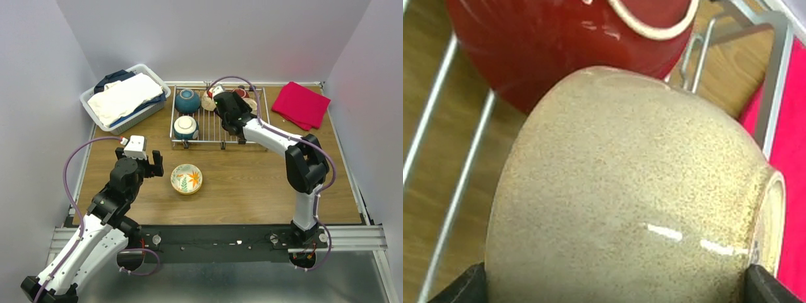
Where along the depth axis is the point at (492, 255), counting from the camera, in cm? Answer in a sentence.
By my estimate, the point at (492, 255) is 13.5 cm from the camera.
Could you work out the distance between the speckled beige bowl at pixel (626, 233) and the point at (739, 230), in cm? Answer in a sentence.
Taking depth into account, the speckled beige bowl at pixel (626, 233) and the point at (739, 230) are 3.0 cm apart.
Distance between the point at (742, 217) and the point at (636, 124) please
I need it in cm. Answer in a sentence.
The Euclidean distance from the point at (742, 217) to the point at (636, 124) measures 3.7 cm.
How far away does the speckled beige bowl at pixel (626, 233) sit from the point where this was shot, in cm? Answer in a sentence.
The distance between the camera and the speckled beige bowl at pixel (626, 233) comes out to 12.6 cm.
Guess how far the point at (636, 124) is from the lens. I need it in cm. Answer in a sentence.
The point at (636, 124) has a depth from the camera of 13.9 cm.
